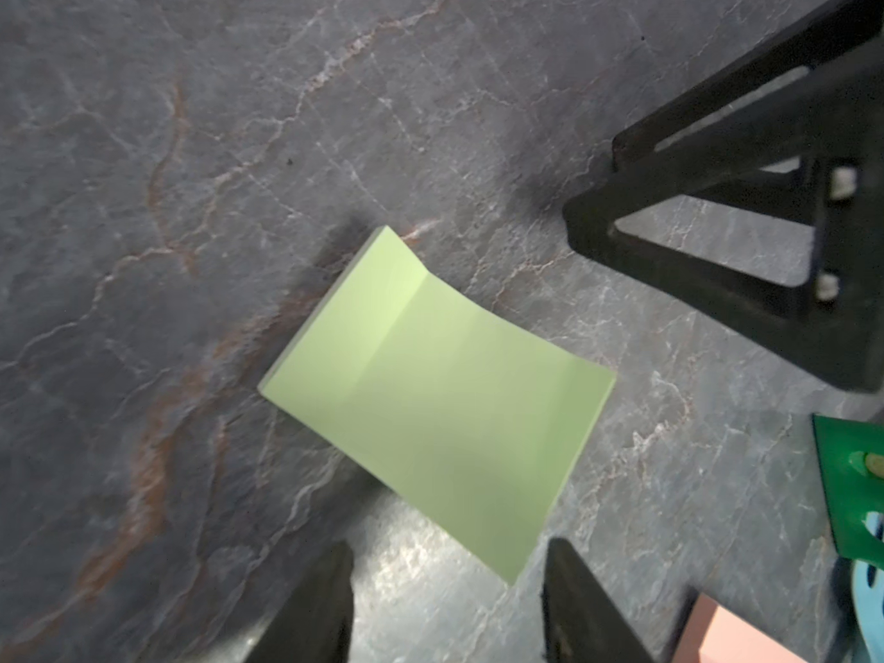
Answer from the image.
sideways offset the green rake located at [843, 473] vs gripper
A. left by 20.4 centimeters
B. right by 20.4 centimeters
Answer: B
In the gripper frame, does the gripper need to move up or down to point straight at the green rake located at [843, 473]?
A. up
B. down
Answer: B
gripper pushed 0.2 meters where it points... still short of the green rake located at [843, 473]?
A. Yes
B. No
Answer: B
